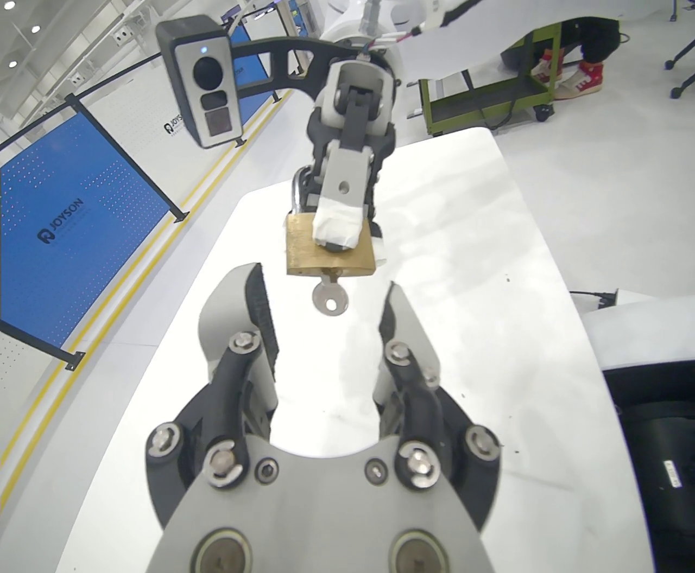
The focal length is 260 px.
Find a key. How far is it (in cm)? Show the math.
Position in the image: (329, 300)
Edge pixels: (314, 287), (346, 309)
Size in pixels = √((346 − 314)² + (309 − 287)²) = 39 px
Actual size ≈ 2.1 cm
Depth = focal length × actual size / size in pixels = 260 × 2.1 / 39 = 14.0 cm
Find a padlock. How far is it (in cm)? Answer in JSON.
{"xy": [304, 250], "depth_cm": 12.8}
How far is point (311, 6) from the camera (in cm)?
363.2
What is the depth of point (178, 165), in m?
2.354
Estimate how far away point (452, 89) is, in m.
1.735
